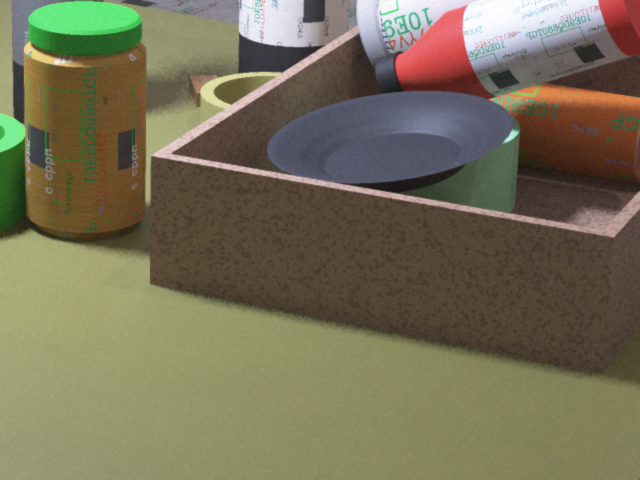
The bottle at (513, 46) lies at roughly 1.39 metres from the camera.
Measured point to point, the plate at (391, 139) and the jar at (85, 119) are 0.18 metres apart.
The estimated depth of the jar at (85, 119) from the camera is 1.34 metres.
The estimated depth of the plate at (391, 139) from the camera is 1.38 metres.
